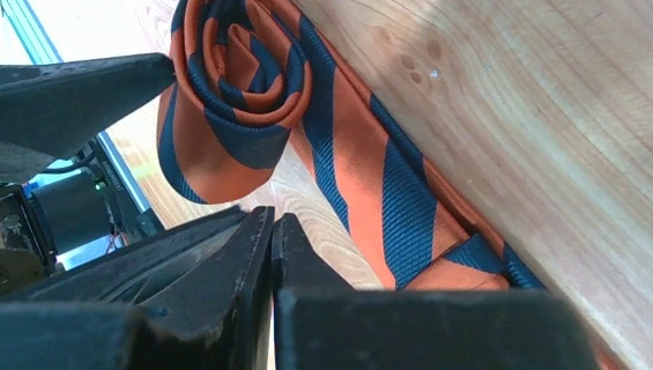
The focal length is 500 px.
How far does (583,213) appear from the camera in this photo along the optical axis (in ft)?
0.427

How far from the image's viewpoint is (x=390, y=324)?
0.111 feet

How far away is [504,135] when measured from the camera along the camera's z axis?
138 mm

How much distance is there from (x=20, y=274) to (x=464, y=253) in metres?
0.144

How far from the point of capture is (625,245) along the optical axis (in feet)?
0.411

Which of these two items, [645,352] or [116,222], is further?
[116,222]

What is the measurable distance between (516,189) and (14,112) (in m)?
0.149

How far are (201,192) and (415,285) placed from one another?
0.250 ft

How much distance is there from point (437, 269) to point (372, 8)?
8.4 centimetres

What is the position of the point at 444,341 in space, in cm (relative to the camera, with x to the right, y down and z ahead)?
(0.8, 1.0, 3.3)

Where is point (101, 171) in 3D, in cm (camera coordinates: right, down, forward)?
(-20.5, -1.2, 43.8)

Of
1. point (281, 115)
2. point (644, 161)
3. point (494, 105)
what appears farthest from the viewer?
point (281, 115)

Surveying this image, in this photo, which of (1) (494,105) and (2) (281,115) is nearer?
(1) (494,105)

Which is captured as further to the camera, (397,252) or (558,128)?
(397,252)

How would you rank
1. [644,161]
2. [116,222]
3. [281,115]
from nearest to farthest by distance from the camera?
[644,161]
[281,115]
[116,222]

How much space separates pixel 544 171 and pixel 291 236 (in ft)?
0.225

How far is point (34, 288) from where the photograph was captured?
0.401ft

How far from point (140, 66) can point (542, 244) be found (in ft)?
0.436

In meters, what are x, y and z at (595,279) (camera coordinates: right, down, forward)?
(0.070, 0.024, 0.134)

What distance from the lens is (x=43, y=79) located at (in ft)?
0.465

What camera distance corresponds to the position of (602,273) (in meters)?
0.132

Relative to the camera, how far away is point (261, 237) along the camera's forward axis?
12.1cm

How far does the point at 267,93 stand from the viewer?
16.3cm
